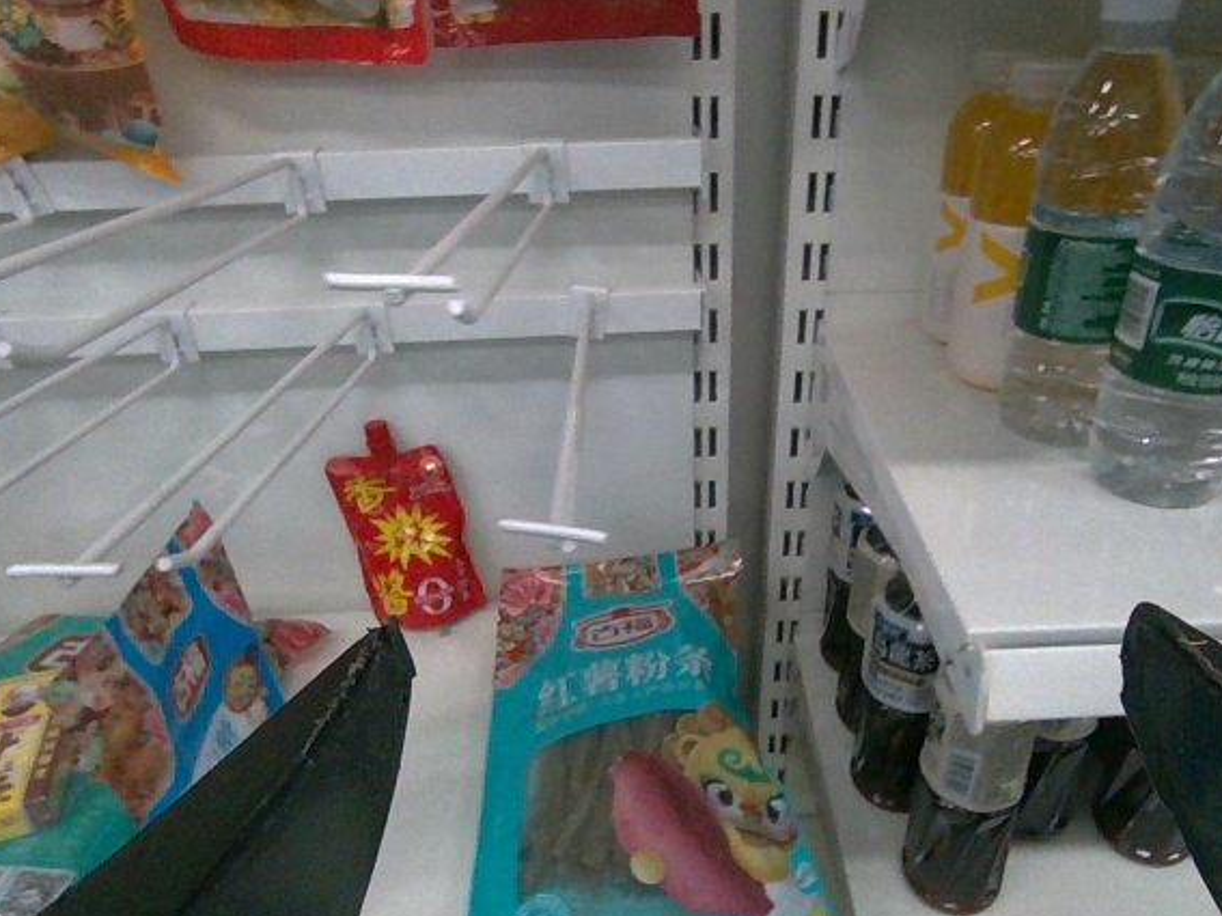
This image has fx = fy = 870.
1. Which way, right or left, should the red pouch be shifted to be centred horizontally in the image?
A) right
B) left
A)
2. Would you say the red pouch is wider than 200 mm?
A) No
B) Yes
A)
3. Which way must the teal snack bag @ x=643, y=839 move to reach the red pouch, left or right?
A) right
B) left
B)
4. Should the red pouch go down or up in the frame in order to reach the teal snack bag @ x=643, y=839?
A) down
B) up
A)
